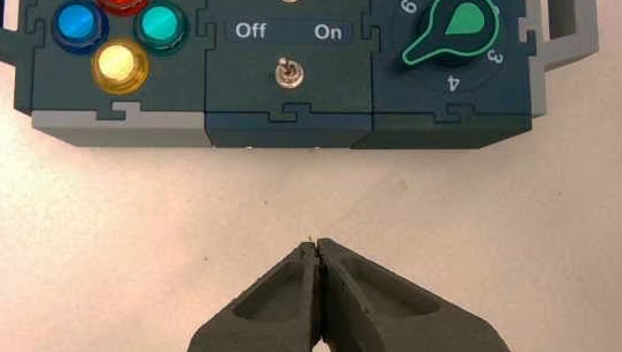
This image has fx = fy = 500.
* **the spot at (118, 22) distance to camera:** 29 cm
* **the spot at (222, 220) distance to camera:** 37 cm
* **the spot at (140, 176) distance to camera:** 37 cm
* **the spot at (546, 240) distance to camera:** 40 cm
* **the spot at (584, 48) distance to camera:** 33 cm
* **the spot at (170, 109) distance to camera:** 29 cm
